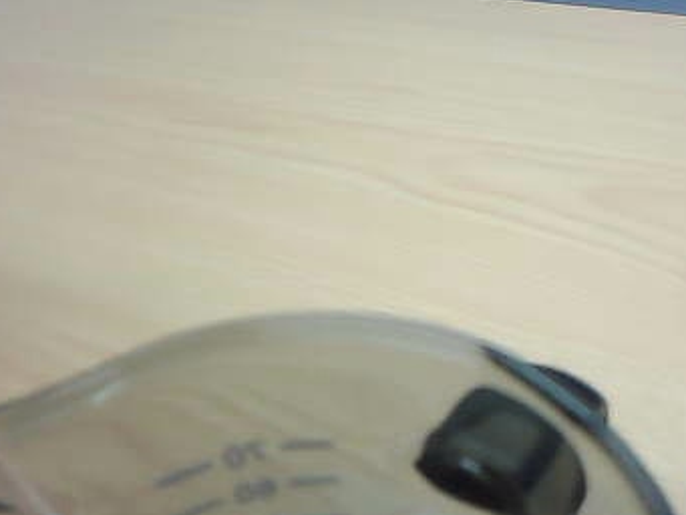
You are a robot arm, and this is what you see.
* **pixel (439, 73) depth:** 0.45m
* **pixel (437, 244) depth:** 0.32m
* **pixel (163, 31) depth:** 0.55m
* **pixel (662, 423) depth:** 0.23m
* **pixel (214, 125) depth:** 0.43m
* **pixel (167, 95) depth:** 0.47m
